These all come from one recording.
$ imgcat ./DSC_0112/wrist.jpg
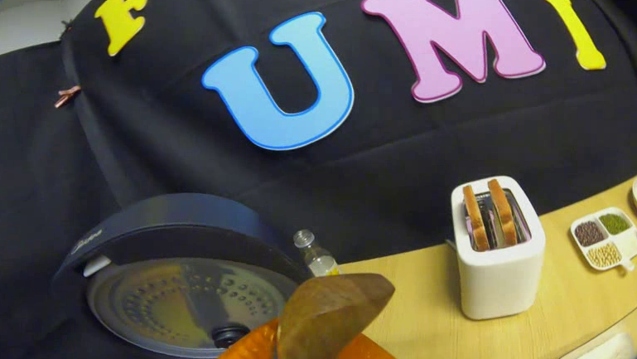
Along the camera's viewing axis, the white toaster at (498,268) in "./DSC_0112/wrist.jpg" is 26 centimeters out.
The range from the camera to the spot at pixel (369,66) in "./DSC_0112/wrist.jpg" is 49 centimeters.
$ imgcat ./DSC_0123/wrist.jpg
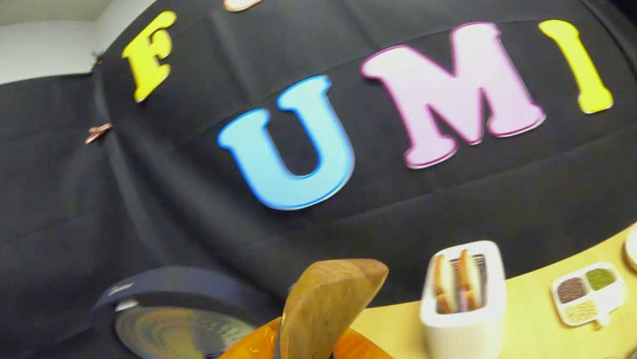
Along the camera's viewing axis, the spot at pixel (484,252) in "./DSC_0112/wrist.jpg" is 28 centimeters out.
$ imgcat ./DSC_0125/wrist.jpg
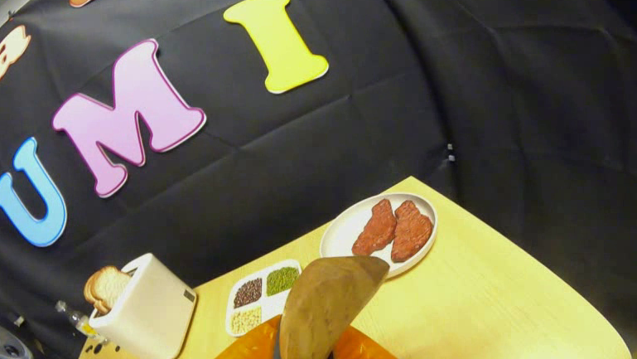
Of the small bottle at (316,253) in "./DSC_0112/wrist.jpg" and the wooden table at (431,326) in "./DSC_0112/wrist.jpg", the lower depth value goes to the wooden table.
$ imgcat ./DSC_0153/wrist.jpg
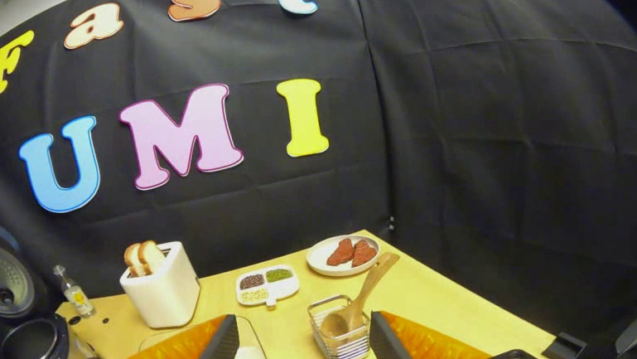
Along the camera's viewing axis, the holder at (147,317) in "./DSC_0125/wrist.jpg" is 32 centimeters out.
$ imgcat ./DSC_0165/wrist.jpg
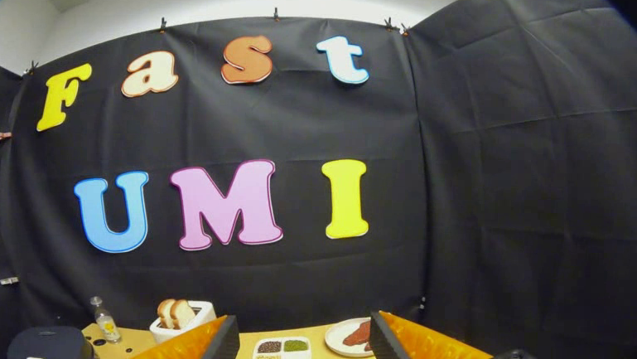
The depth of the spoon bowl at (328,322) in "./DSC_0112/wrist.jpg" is 7 centimeters.
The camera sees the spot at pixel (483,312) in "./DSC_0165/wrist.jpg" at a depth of 68 centimeters.
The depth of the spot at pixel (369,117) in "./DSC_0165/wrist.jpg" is 101 centimeters.
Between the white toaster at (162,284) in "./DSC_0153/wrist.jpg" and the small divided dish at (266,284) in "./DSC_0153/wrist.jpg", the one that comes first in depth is the white toaster.
